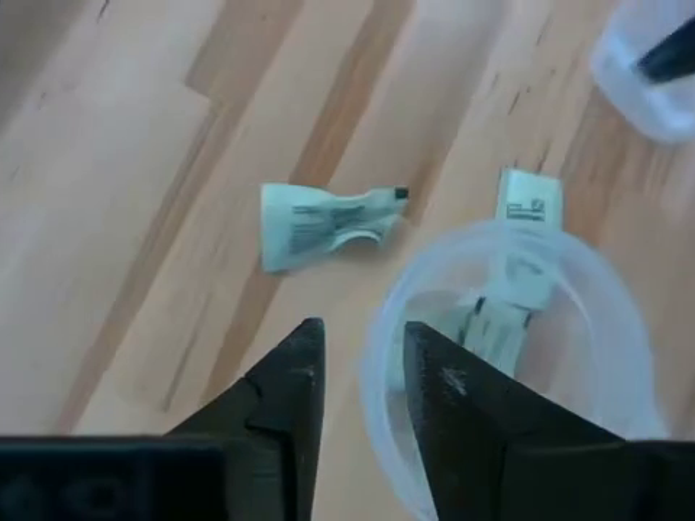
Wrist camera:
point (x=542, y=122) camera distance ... 0.237 m
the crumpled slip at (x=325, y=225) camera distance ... 0.194 m
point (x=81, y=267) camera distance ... 0.168 m
